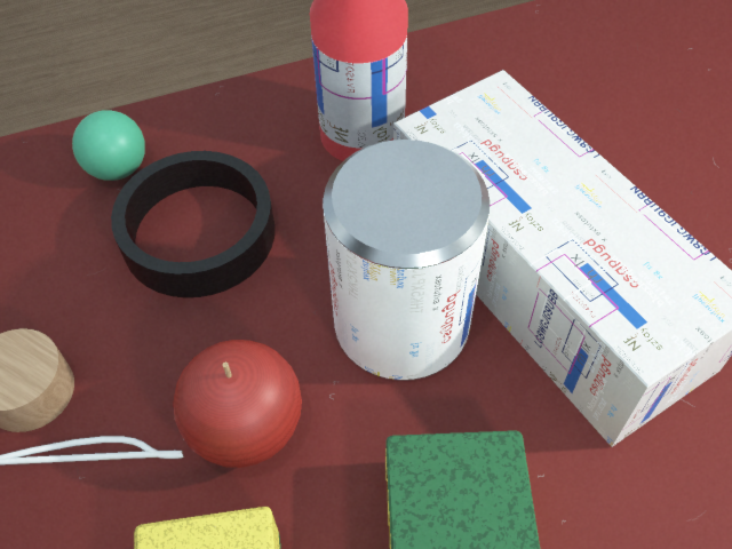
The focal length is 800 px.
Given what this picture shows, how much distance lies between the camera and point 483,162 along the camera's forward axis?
1.374 ft

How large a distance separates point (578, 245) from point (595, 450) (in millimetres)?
103

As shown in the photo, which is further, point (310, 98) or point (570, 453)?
point (310, 98)

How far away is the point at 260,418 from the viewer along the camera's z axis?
35.9 cm

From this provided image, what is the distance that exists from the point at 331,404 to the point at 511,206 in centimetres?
13.7

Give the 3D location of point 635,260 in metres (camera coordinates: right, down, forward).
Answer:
(0.129, -0.007, 0.381)

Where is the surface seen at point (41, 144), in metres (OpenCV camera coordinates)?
(-0.213, -0.085, 0.525)

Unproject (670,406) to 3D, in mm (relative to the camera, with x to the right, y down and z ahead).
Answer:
(157, 68, 410)

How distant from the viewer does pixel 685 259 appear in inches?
15.01

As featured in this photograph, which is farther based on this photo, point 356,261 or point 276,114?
point 276,114

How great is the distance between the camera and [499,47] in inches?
22.51

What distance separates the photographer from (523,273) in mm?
391

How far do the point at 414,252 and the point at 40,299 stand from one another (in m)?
0.240

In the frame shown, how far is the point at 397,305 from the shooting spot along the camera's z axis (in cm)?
35.8

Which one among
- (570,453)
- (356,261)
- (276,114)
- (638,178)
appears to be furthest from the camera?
(276,114)

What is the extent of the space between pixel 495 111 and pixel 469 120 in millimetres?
16

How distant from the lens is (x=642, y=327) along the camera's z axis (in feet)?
1.181

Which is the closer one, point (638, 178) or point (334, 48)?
point (334, 48)

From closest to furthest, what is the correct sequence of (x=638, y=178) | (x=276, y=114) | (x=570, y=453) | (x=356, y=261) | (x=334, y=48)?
(x=356, y=261)
(x=570, y=453)
(x=334, y=48)
(x=638, y=178)
(x=276, y=114)

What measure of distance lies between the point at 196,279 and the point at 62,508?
0.134 m

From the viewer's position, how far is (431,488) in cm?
35.4

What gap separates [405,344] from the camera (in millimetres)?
386

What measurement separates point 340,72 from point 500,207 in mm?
125
